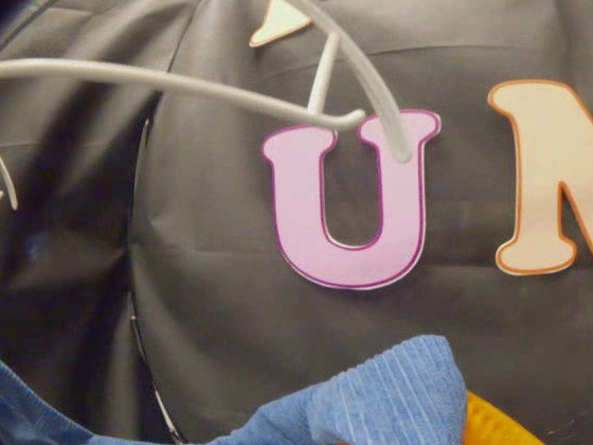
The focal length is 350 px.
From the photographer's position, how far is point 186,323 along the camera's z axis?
23.04 inches

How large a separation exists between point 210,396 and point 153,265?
294 mm

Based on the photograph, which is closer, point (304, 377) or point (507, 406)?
point (507, 406)

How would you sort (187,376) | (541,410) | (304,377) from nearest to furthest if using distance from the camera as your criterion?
(541,410) < (304,377) < (187,376)

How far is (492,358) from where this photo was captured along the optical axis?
1.191 ft

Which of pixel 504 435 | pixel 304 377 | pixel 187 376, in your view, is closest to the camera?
pixel 504 435

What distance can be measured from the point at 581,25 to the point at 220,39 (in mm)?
680

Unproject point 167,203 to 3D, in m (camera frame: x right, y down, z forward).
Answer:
(-0.252, -0.043, 0.616)

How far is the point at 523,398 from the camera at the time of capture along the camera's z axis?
0.333 m

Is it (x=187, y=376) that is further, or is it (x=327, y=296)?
(x=187, y=376)

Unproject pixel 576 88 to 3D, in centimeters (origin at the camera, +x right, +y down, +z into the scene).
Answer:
(36.3, -23.8, 32.3)

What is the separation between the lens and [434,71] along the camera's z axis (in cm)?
42.7

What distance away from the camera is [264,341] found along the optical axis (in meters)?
0.521

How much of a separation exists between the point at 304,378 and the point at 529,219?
0.434 m

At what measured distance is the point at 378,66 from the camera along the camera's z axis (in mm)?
471

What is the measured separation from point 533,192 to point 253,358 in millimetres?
518

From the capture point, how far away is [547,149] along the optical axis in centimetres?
33.7

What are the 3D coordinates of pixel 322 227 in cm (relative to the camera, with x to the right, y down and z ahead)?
(3.7, 0.8, 48.5)

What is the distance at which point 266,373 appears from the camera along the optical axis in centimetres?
52.3

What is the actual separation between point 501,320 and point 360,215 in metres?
0.254

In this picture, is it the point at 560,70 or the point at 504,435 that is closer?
the point at 504,435

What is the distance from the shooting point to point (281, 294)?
0.509 m

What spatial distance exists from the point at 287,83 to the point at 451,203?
14.89 inches
